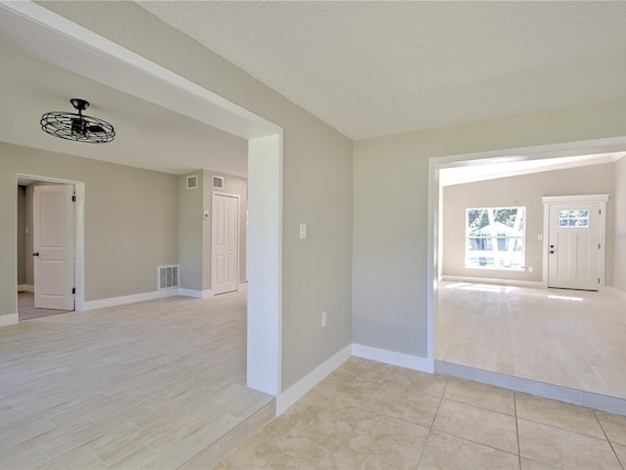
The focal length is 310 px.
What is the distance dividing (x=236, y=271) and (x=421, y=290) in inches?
177

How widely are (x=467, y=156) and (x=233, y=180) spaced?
4.78 m

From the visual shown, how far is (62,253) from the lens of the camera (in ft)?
15.7

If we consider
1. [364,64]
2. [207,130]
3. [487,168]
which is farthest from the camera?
[487,168]

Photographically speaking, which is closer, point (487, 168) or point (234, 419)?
point (234, 419)

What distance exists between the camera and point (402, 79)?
2.19 m

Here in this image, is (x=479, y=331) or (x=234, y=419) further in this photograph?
(x=479, y=331)

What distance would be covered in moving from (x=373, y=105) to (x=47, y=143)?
432cm

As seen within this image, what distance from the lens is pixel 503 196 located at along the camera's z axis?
8.46 metres

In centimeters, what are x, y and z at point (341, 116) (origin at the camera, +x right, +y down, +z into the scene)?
(25, -106, 282)

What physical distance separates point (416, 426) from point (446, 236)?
7.74 meters

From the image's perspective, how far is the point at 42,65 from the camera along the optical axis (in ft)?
6.88

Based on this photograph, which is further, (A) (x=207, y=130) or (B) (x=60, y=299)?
(B) (x=60, y=299)

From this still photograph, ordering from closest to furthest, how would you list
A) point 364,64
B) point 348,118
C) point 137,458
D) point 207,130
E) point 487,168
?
point 137,458, point 364,64, point 348,118, point 207,130, point 487,168

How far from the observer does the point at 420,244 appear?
10.4 feet

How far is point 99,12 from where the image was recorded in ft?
4.12

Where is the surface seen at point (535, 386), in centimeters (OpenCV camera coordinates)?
(191, 131, 281)

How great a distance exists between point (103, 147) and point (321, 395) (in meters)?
4.21

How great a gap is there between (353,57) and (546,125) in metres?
1.88

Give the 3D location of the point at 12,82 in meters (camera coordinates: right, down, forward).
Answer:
(-2.33, -1.18, 2.31)

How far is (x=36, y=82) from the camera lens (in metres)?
2.32

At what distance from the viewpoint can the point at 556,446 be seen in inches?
82.9

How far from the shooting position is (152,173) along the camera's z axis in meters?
5.75
